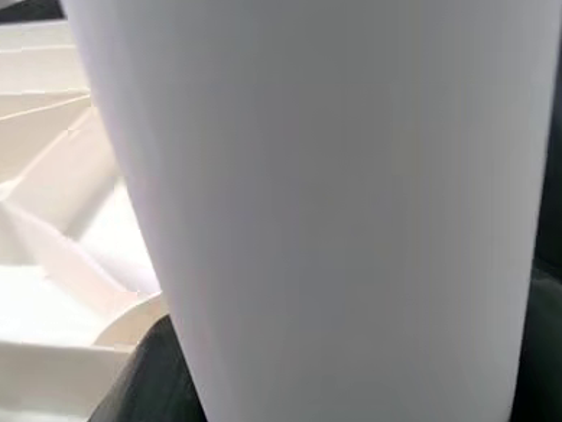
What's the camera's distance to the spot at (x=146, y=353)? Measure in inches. It's 2.7 in away.
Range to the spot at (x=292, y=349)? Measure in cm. The spot at (x=292, y=349) sits about 5.1 cm away.
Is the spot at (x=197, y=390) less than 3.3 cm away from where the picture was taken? no
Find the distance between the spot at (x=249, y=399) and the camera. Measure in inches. 2.1 in from the camera.
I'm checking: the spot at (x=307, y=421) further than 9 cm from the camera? no
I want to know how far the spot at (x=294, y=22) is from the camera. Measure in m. Around 0.042 m.
